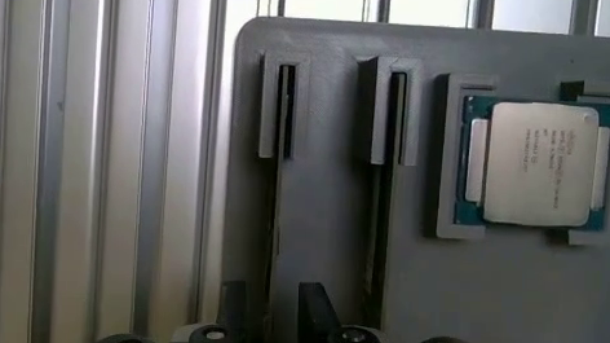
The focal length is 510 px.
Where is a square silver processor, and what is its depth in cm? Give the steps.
Position in the image: (540, 143)
Opposite edges: (535, 226), (546, 103)
Size in pixels = √((546 - 535)² + (226 - 103)²) = 123 px
Physical size ≈ 4.2 cm
Depth = focal length × physical size / size in pixels = 510 × 4.2 / 123 = 17.4 cm
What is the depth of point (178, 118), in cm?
19.3
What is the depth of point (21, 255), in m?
0.196
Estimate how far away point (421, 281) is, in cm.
18.9
